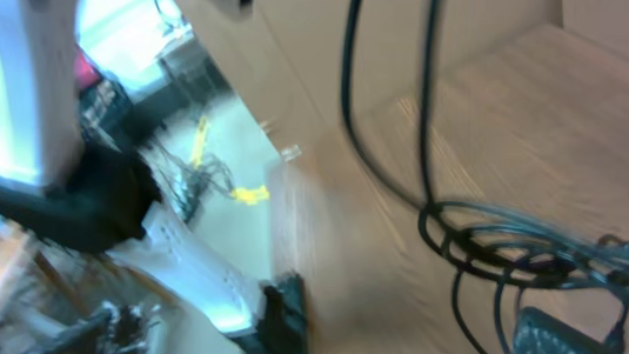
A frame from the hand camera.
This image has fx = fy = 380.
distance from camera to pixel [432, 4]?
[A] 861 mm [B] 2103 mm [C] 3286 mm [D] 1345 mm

A

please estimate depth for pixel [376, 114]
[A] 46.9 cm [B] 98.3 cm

B

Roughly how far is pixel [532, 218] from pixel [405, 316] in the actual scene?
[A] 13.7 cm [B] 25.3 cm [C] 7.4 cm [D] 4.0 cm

B

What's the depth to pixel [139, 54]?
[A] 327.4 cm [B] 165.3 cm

A

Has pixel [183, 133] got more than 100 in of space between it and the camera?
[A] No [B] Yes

B

